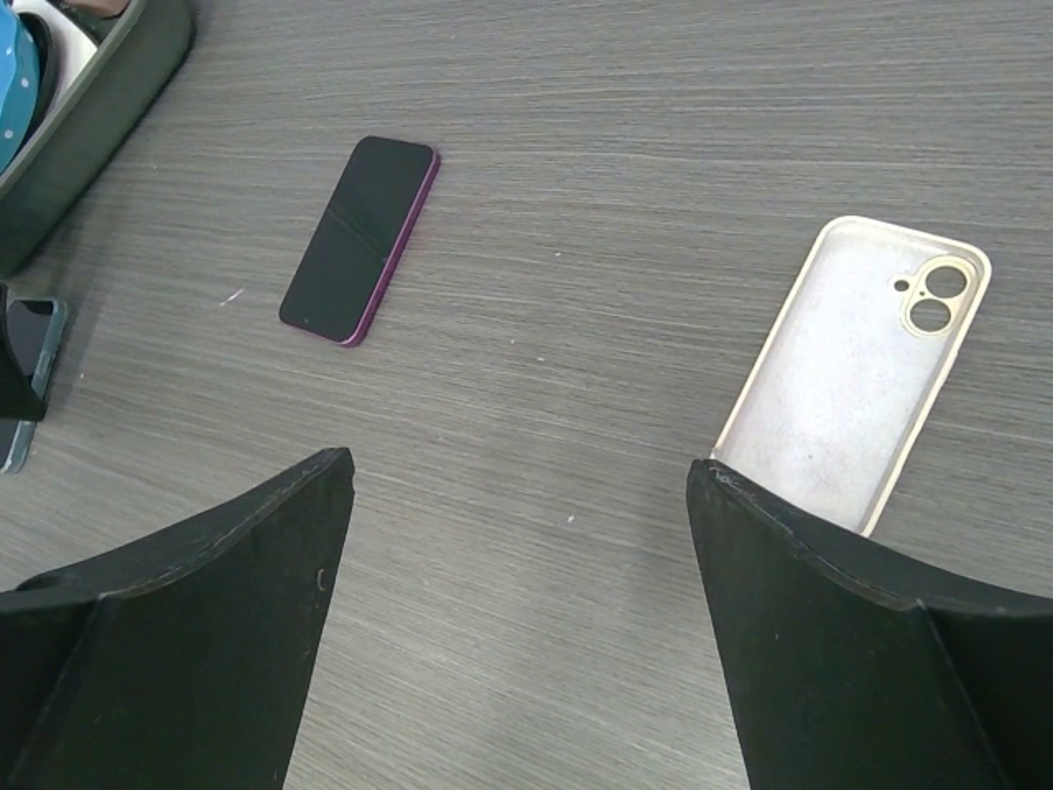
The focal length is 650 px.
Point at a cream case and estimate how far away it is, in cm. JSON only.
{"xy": [856, 381], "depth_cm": 29.8}
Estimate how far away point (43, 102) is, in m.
0.569
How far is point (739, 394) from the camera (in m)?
0.320
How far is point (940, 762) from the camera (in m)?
0.064
